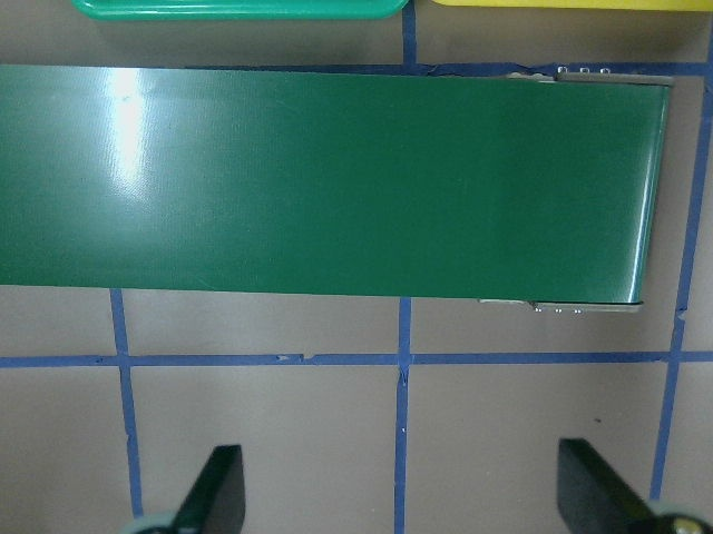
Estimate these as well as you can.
Find the depth of the point at [305, 115].
(A) 44.4 inches
(B) 13.6 inches
(C) 24.6 inches
Answer:
(B)
Quick one: depth of the point at [420, 204]?
(A) 23.7 inches
(B) 14.1 inches
Answer:
(B)
Estimate the camera's range to the point at [690, 32].
(A) 22.2 inches
(B) 15.5 inches
(C) 31.7 inches
(D) 10.9 inches
Answer:
(B)
Which is farther from the spot the photo was taken from, the point at [682, 457] or the point at [49, 58]?
(A) the point at [49, 58]
(B) the point at [682, 457]
Answer:
(B)
Please report the distance between the lens and the point at [533, 197].
(A) 4.1 inches
(B) 14.0 inches
(C) 7.6 inches
Answer:
(B)
how far is the point at [690, 32] from the point at [49, 58] in real life
(A) 9.7 inches
(B) 19.5 inches
(C) 39.1 inches
(D) 78.6 inches
Answer:
(B)
